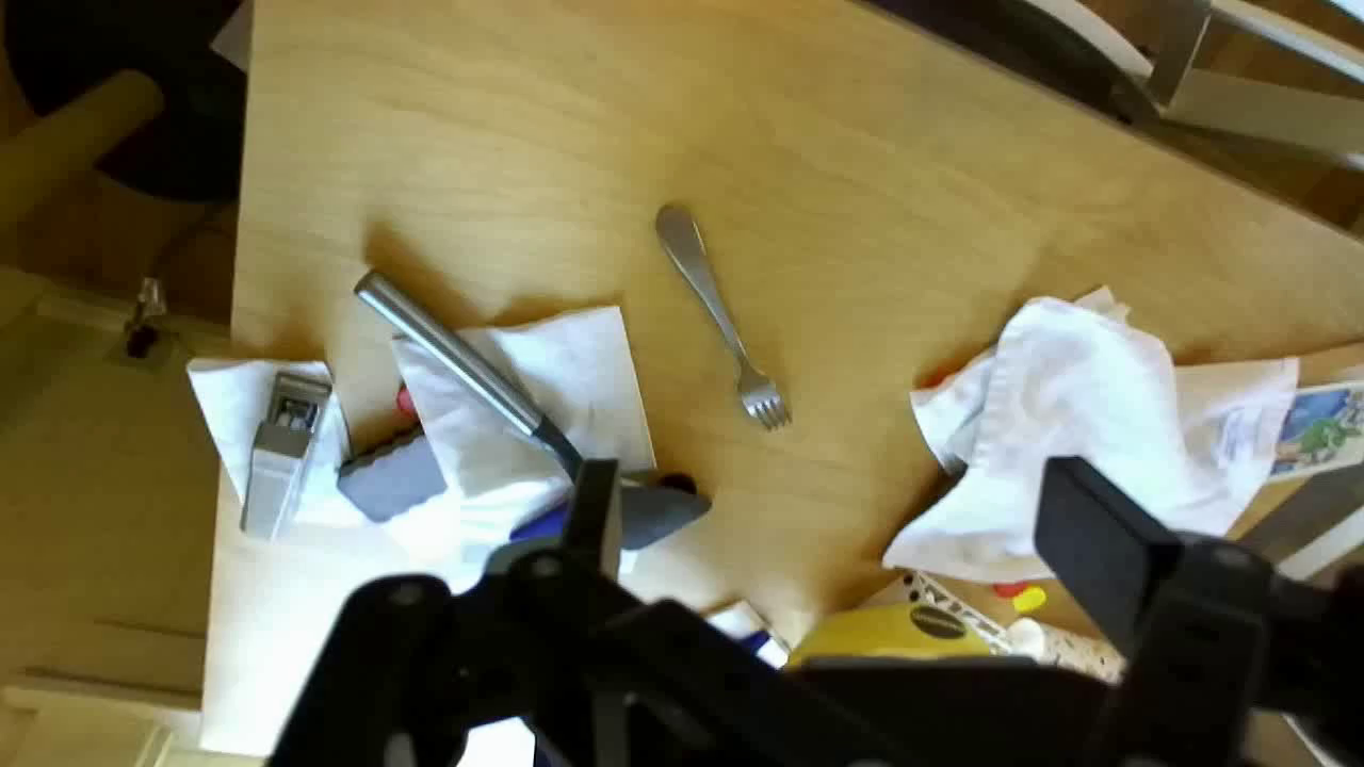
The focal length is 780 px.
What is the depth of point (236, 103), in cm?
111.0
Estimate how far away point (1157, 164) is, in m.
0.514
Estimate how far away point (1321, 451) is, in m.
0.653
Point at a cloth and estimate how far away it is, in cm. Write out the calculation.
Pixel: (1077, 387)
Edges: (914, 415), (1265, 478)
Apparent span = √((1265 − 914)² + (478 − 415)²) = 357 px
Actual span ≈ 29.2 cm
Depth = focal length × actual span ÷ apparent span = 780 × 29.2 ÷ 357 = 63.8 cm
